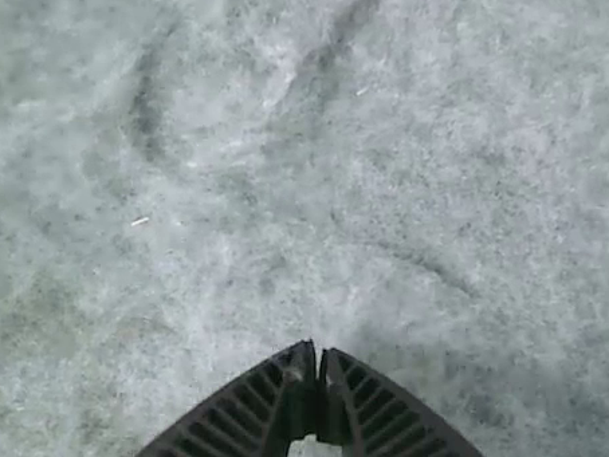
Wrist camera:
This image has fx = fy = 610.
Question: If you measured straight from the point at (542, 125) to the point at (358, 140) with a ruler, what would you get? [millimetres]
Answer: About 43 mm

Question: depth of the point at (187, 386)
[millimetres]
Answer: About 142 mm

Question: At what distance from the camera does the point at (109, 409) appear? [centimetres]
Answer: About 14.4 cm

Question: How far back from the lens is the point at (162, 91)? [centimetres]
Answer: About 16.1 cm

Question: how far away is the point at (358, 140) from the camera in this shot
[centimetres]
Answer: About 14.8 cm

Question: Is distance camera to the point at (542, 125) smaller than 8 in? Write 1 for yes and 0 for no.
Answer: 1

